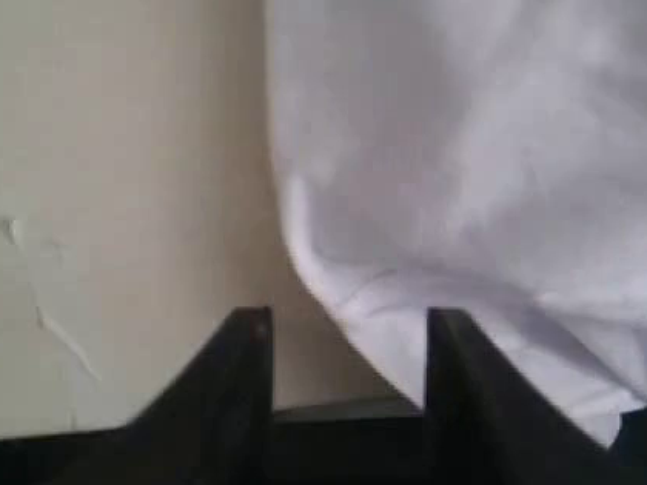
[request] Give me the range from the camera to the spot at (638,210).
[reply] 22 centimeters
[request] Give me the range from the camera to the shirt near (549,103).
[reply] 21 centimeters
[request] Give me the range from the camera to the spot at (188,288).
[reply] 25 centimeters
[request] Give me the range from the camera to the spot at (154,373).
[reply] 27 centimeters
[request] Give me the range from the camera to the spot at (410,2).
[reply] 21 centimeters
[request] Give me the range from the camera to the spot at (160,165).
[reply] 24 centimeters
